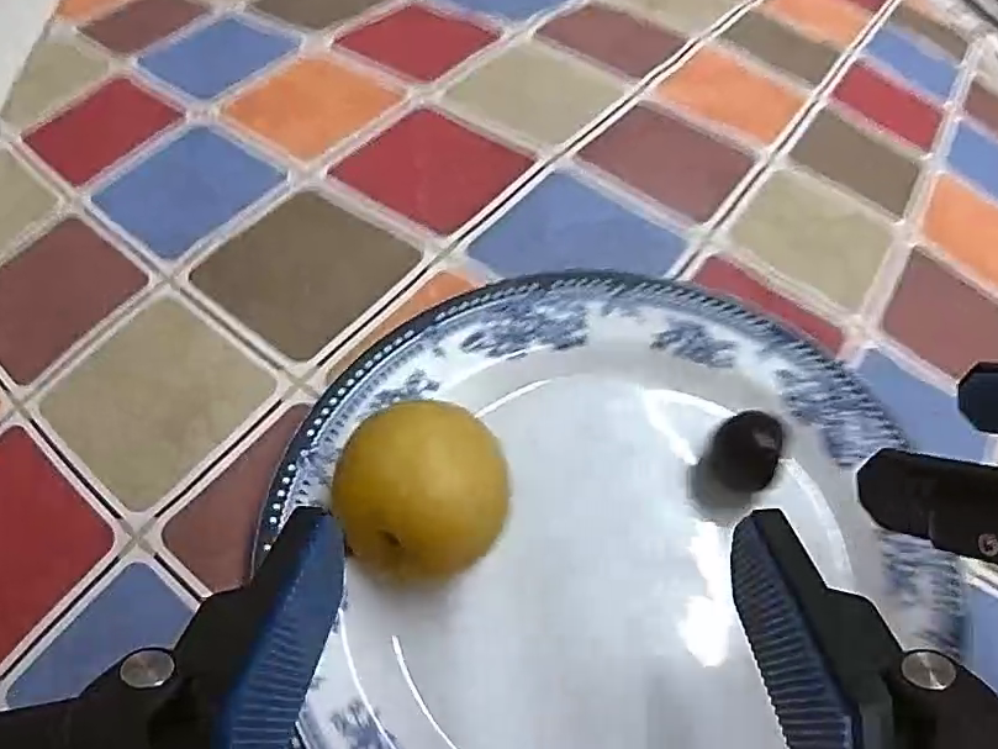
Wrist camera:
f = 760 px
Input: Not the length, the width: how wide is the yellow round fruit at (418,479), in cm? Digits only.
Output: 4.6
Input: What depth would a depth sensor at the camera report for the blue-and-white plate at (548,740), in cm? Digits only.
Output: 18.5
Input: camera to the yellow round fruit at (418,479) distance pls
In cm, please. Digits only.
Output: 18.4
